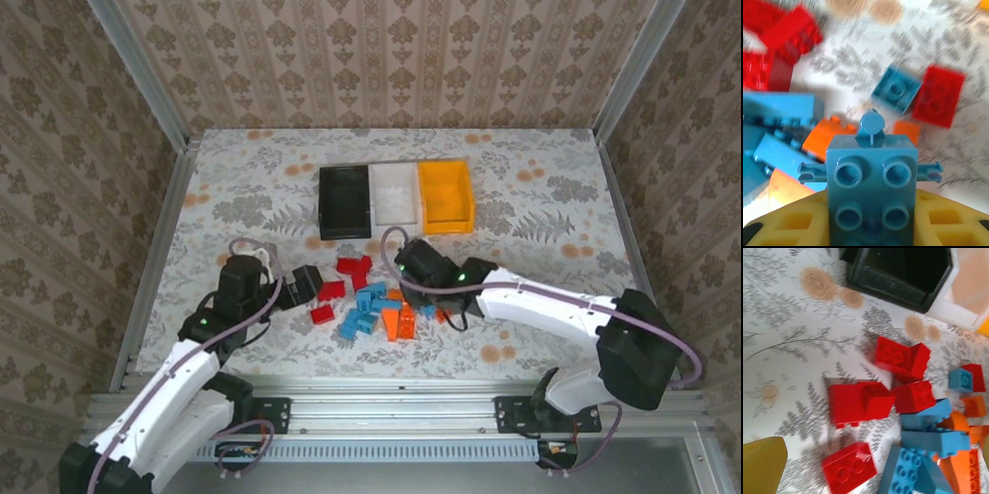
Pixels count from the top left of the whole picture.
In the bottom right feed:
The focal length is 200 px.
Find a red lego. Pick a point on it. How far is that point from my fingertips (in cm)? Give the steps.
Where the fingertips would meet: pixel (884, 444), depth: about 9.4 cm
Red lego: pixel (849, 468), depth: about 18.0 cm
Ahead = object depth - fingertip depth = 18.0 - 9.4 = 8.6 cm
Right of the fingertips: about -3.0 cm
Down from the fingertips: about 5.4 cm
Total distance = sqrt(ahead^2 + right^2 + down^2) = sqrt(8.6^2 + (-3.0)^2 + 5.4^2) = 10.6 cm
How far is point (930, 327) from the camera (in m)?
0.322
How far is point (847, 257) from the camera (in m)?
0.242
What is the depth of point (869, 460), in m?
0.191
